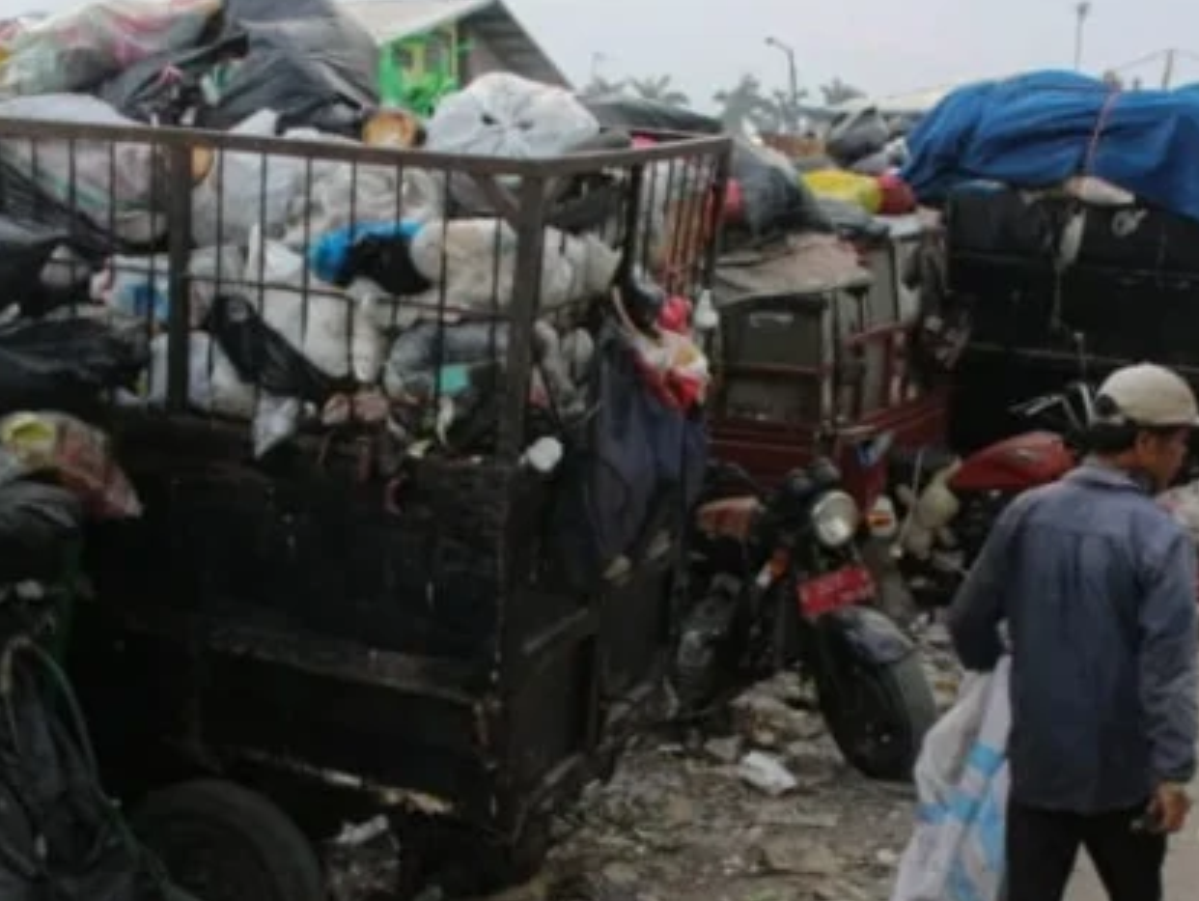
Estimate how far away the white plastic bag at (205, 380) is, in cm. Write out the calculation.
Edges: (145, 395), (257, 395)
True size: about 26.0 cm
Apparent size = 257 - 145 = 112 px
Focal length: about 1920 px
Depth = focal length * true size / apparent size = 1920 * 26.0 / 112 = 445.7 cm
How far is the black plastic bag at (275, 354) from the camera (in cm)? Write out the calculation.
Edges: (211, 304), (321, 403)
True size: about 33.4 cm
Apparent size = sqrt((321 - 211)^2 + (403 - 304)^2) = 148 px
Depth = focal length * true size / apparent size = 1920 * 33.4 / 148 = 433.3 cm
